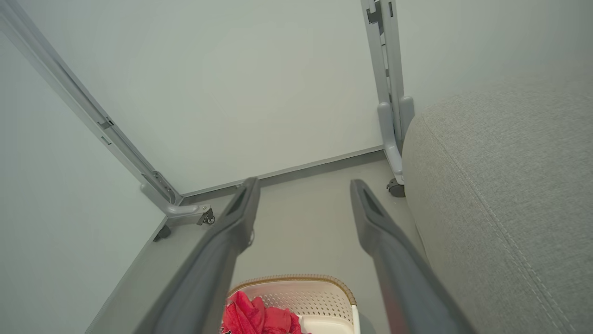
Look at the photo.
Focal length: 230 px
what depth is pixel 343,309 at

45.5 cm

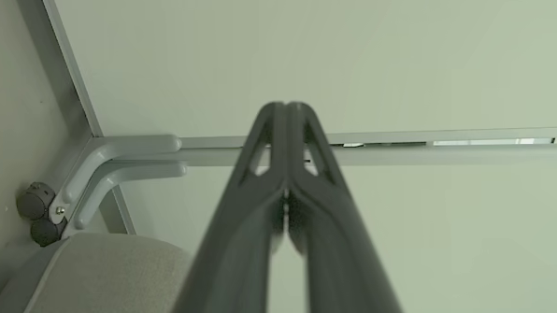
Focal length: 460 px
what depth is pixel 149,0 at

73.9 cm

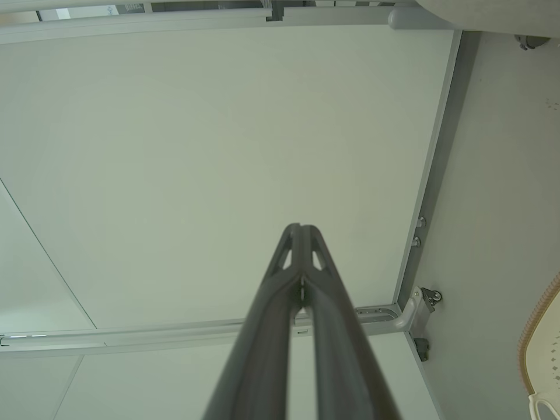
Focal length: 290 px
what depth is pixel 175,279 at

100.4 cm

